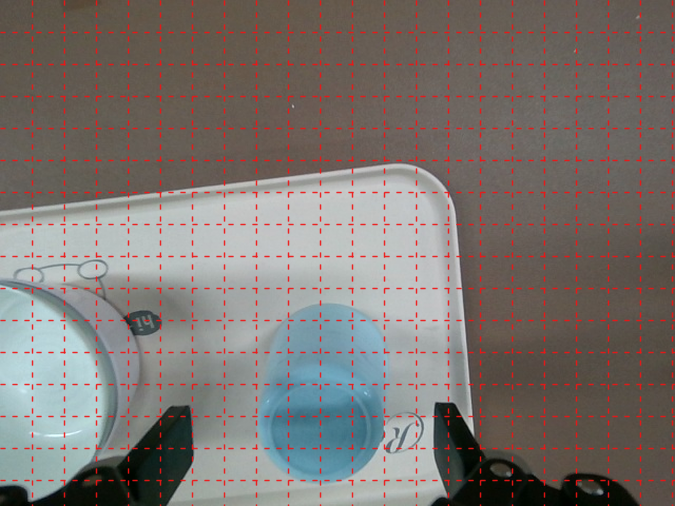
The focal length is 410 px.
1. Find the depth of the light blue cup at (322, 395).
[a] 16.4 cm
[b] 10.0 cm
a
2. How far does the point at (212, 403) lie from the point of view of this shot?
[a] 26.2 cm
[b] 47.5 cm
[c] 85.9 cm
a
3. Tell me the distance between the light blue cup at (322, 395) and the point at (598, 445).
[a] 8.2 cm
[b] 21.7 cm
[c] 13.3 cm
b
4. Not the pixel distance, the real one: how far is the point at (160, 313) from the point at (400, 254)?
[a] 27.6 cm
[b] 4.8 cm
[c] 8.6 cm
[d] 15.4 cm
d
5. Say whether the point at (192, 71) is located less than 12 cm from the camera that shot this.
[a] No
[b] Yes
a
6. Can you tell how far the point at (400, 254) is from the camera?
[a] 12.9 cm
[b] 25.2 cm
b
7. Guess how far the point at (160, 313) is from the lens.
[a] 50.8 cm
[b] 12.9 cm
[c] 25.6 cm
c
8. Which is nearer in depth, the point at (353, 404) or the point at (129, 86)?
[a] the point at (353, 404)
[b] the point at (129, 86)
a
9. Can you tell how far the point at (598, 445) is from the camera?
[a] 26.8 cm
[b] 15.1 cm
a
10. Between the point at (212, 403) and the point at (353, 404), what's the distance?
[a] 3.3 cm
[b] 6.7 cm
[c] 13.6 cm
c
